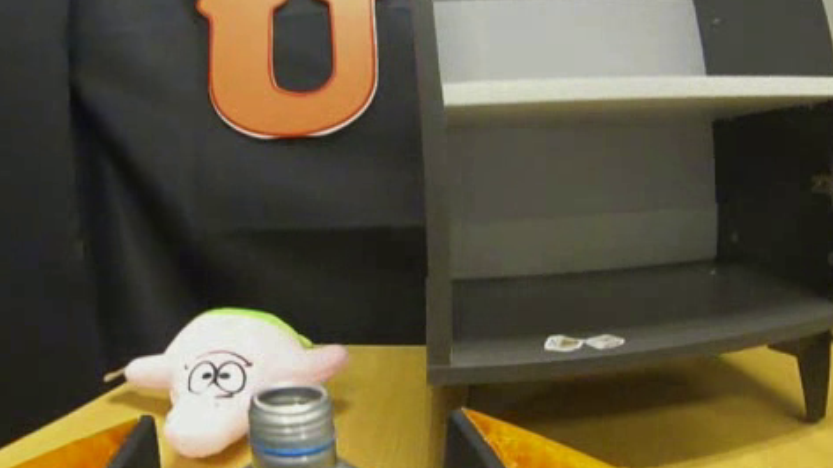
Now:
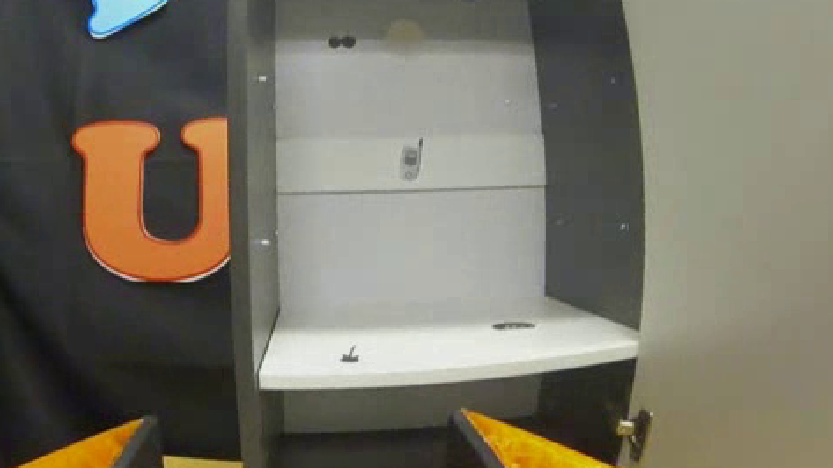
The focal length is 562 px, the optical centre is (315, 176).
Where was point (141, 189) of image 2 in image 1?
[271, 43]
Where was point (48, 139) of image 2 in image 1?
[171, 8]
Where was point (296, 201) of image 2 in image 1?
[448, 6]
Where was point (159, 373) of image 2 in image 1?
[290, 240]
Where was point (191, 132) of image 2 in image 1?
out of view
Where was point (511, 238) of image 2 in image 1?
[667, 48]
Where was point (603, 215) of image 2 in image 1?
out of view
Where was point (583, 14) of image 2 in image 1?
out of view
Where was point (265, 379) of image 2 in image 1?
[453, 90]
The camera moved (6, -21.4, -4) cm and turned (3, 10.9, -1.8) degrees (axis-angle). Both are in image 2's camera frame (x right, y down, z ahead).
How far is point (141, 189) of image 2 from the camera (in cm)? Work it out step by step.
In image 1: (271, 43)
Lens distortion: too large to triangulate
Depth: about 85.6 cm
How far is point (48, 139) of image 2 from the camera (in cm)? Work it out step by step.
In image 1: (171, 8)
Lens distortion: too large to triangulate
Depth: about 87.3 cm
